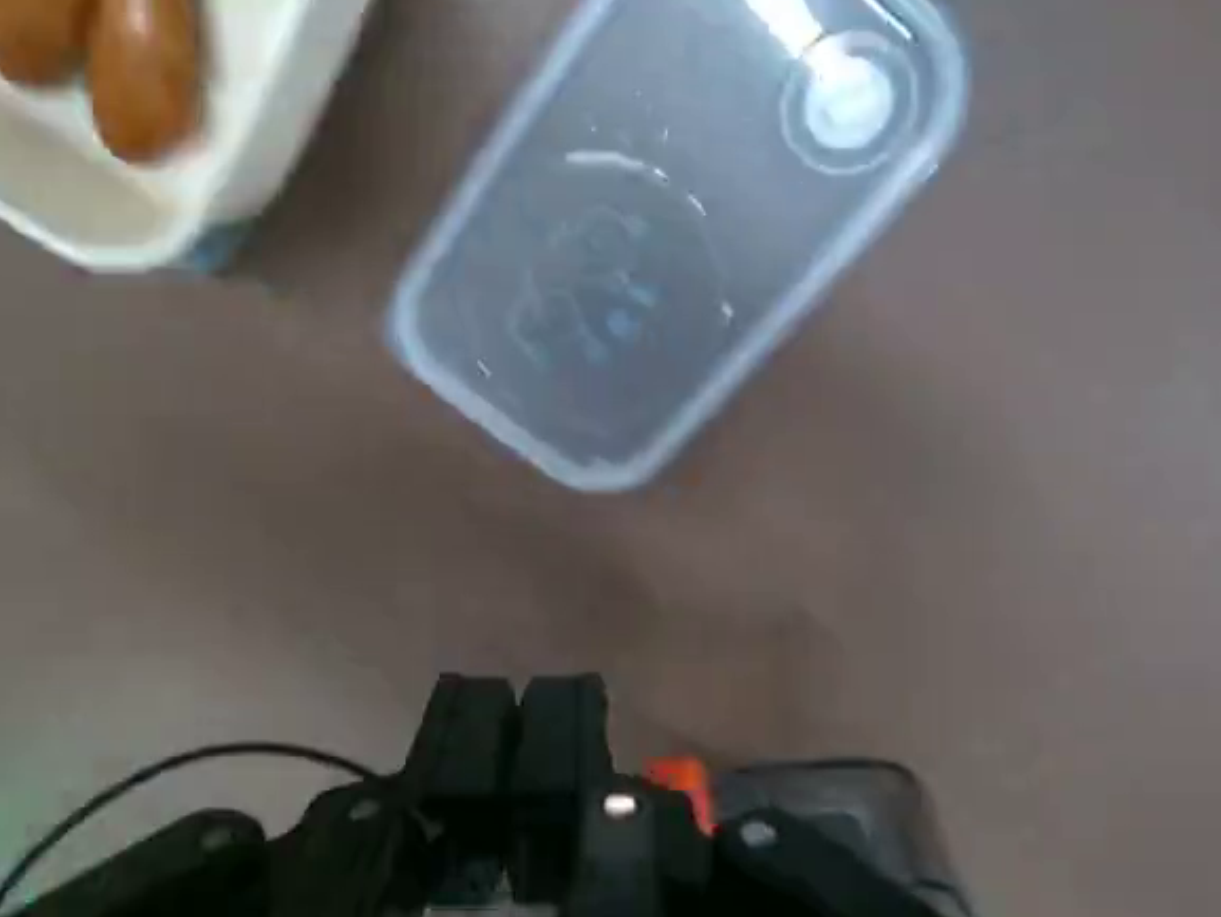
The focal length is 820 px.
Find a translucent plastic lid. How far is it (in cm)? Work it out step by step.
Location: (738, 108)
Endpoints: (531, 81), (823, 294)
Span in the image = sqrt((823 - 531)**2 + (294 - 81)**2) = 361 px
True span ~ 11.7 cm
Distance from the camera = focal length * true span / span in the image = 820 * 11.7 / 361 = 26.6 cm
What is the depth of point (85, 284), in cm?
30.4
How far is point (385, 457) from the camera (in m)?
0.317
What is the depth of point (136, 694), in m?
0.384
